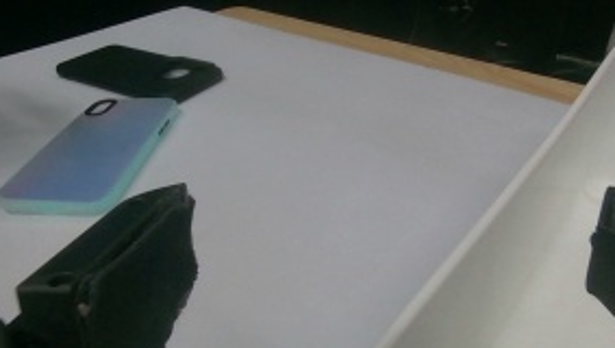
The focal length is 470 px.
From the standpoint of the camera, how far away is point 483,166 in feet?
1.049

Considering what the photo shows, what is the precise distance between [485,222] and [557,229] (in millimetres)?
149

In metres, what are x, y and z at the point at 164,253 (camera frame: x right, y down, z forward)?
(-0.025, 0.014, 0.085)

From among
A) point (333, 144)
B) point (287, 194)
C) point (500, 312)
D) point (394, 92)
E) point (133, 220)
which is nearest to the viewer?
point (133, 220)

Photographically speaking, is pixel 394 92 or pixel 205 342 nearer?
pixel 205 342

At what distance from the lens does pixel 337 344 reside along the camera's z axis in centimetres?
21.2

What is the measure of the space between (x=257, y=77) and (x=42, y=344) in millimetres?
418

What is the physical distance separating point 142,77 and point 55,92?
82mm

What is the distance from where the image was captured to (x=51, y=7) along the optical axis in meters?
1.074

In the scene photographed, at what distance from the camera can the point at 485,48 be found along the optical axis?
6.906 ft

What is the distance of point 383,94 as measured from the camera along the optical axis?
41.9 cm

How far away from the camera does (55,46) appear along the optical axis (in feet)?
1.859

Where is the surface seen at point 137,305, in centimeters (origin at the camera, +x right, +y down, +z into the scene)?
(-2.7, 2.1, 7.7)

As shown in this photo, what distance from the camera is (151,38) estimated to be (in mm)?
574

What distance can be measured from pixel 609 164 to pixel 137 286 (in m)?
0.291

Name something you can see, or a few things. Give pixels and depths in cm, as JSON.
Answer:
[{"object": "white tray", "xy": [492, 218], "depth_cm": 13.3}]

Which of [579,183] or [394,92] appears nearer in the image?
[579,183]

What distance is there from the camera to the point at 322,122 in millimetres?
383
